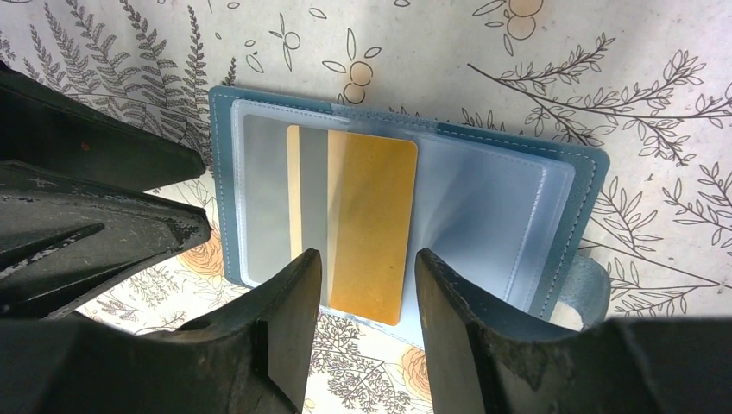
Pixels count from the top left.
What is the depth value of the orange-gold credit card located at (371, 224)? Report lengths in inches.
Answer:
6.0 inches.
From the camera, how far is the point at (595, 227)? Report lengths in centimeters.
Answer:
13.7 centimeters.
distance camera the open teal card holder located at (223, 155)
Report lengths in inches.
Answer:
6.7 inches.
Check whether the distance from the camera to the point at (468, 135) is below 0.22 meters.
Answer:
Yes.
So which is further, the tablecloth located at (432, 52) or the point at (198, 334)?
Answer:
The tablecloth located at (432, 52).
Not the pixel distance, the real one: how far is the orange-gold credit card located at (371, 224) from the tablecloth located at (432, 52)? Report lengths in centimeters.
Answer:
6.9 centimeters.
